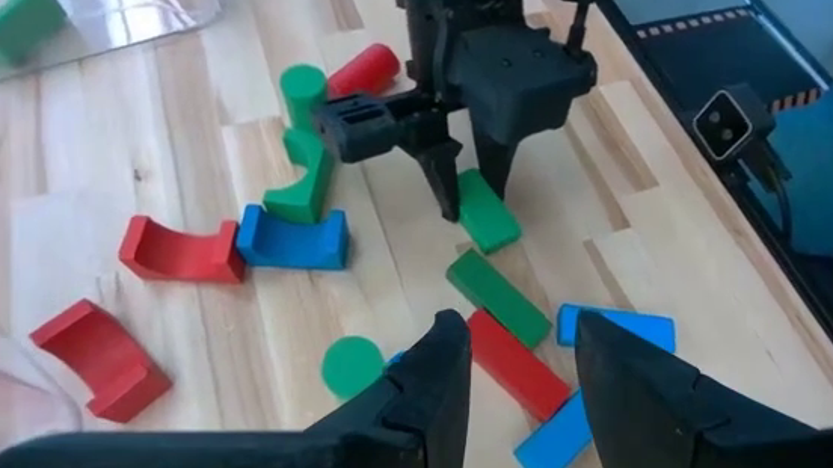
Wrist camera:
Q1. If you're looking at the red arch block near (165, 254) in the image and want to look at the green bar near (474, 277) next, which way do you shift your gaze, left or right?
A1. Right

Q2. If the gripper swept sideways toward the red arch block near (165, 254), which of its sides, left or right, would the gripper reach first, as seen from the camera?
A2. Right

